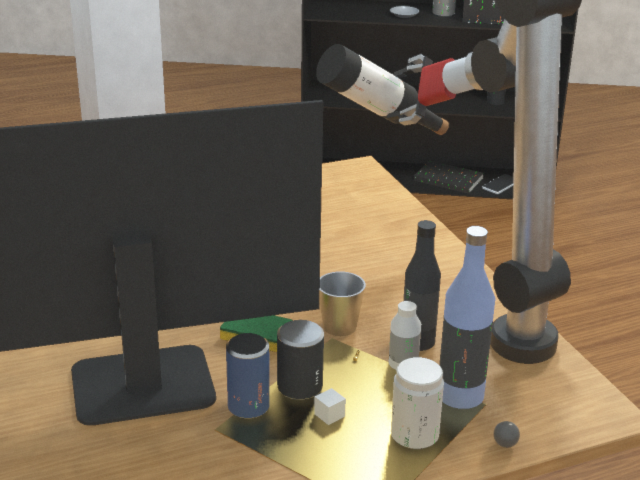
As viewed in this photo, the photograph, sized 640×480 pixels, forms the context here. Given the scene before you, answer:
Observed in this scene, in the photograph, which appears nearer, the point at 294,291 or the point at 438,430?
the point at 438,430

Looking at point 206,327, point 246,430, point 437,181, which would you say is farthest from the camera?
point 437,181

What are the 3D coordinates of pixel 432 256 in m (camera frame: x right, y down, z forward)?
(0.186, 0.027, 1.758)

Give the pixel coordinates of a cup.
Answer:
(341,302)

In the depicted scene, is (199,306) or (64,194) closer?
(64,194)

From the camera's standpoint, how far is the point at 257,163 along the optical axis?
62.42 inches

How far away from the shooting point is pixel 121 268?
1.580 metres

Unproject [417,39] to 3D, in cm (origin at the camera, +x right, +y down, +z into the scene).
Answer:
(33.6, -69.2, 366.9)

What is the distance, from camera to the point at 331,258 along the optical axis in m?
2.096

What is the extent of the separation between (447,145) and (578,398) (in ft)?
7.261

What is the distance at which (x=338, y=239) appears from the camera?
2.163m

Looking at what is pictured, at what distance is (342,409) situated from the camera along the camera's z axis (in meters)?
1.655

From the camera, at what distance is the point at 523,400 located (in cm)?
171.2

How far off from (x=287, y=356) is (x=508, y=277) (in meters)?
0.393

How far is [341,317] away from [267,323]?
0.129 metres

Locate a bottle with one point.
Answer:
(424, 283)

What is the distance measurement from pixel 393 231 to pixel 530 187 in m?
0.549

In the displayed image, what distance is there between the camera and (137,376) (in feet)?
5.515

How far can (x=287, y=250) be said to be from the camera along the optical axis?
5.488ft
